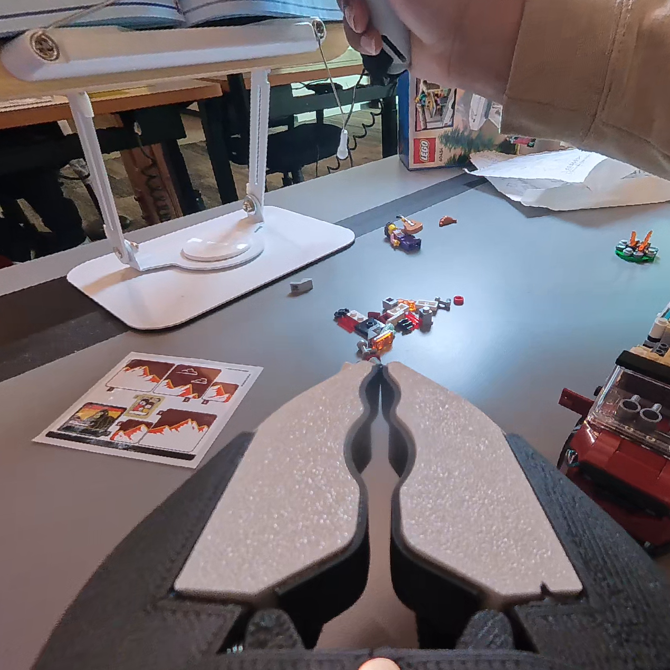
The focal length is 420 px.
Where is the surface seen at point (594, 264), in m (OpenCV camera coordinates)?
(0.225, -0.058, 0.353)

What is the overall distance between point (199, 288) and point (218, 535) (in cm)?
32.1

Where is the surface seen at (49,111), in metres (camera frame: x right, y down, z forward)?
(-0.737, -0.571, 1.331)

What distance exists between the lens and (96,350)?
12.44 inches

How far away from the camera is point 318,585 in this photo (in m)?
0.063

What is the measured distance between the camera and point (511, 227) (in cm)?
43.1

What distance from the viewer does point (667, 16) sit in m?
0.224

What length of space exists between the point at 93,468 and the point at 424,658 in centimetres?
22.3

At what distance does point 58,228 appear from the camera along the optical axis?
1.990m

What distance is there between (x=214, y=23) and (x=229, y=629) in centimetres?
35.8

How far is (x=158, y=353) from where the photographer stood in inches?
12.08

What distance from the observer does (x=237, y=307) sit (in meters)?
0.348

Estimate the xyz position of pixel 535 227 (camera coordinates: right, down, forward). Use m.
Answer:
(0.206, -0.105, 0.426)

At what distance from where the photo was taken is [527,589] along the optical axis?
56mm

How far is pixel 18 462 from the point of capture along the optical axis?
0.233m

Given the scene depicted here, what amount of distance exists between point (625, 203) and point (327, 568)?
0.535 m
